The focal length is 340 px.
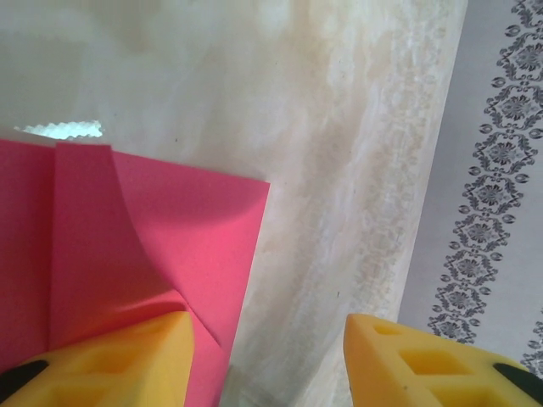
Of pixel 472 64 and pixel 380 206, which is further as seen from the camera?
pixel 472 64

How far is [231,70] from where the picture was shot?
0.092m

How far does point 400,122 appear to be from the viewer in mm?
246

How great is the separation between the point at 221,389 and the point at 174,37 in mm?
122

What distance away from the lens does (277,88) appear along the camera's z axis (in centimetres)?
11.2

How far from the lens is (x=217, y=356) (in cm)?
12.0

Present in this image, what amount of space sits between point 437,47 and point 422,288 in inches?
15.96

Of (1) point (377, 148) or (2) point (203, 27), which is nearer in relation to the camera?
(2) point (203, 27)

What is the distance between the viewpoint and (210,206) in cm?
9.6

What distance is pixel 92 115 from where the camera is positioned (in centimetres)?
6.4

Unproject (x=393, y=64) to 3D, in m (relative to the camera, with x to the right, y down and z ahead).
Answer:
(0.078, -0.087, 0.202)

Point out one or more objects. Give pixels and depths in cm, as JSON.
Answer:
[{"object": "paper", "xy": [170, 237], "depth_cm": 8.6}]

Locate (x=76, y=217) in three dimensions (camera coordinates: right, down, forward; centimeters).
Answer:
(-3.7, 0.2, 6.5)

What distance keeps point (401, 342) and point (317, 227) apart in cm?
9.8

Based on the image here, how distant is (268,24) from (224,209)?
57 millimetres

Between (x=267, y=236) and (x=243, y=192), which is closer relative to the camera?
(x=243, y=192)

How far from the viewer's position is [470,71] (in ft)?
1.445

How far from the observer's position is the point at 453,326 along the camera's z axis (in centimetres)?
55.0
